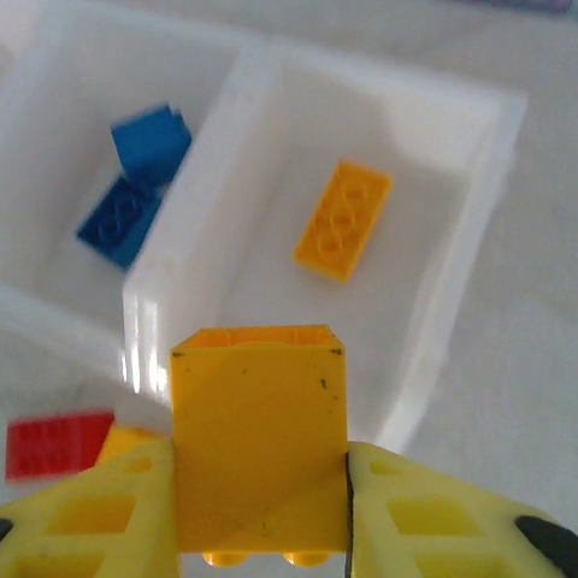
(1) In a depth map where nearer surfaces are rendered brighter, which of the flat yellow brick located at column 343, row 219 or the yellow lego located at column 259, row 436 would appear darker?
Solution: the flat yellow brick
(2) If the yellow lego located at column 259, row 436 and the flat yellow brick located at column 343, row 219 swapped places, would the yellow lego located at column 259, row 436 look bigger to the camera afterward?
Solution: no
